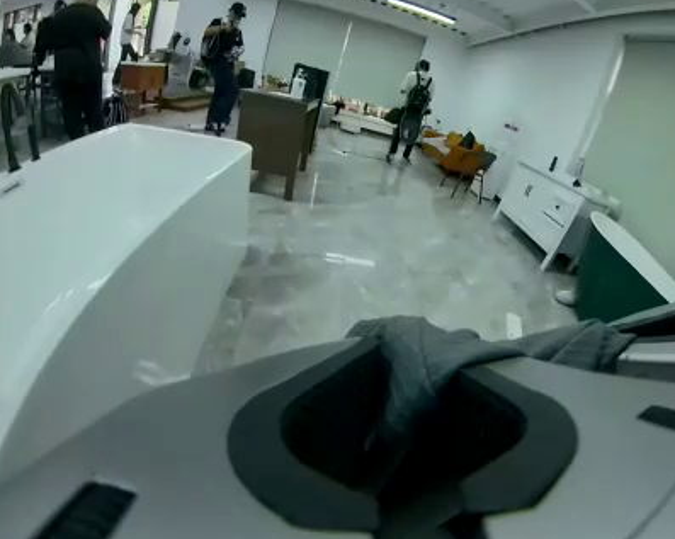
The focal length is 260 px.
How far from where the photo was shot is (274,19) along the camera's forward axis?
11.578 feet

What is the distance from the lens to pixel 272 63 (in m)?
4.14

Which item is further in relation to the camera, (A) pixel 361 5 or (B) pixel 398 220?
(A) pixel 361 5

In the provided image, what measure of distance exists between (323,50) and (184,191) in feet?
16.57

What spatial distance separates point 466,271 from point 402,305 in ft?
2.15

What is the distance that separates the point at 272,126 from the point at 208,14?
16.135ft

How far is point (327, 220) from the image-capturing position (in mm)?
1799

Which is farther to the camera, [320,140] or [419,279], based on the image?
[320,140]

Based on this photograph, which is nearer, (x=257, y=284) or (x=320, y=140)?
(x=257, y=284)

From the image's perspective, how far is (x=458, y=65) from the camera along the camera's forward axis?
12.031 feet

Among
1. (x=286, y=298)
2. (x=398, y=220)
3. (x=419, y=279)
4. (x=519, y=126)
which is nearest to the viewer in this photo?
(x=286, y=298)

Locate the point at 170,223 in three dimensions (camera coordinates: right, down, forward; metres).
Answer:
(-0.406, -0.093, 0.595)

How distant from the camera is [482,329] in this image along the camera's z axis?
4.018 ft

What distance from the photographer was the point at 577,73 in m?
1.52

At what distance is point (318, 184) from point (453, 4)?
3473 mm

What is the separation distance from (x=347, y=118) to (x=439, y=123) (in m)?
2.02

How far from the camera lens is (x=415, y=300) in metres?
1.33

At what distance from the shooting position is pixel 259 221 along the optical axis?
1.62 m

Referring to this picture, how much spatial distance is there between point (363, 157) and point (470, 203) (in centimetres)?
158.6

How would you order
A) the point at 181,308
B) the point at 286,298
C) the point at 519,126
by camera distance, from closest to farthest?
the point at 181,308, the point at 286,298, the point at 519,126

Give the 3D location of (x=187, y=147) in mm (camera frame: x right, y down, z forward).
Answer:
(-627, -455, 936)

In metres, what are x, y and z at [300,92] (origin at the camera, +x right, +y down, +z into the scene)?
(-0.310, -1.180, 1.521)

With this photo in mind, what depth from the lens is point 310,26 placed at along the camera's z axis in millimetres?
3545
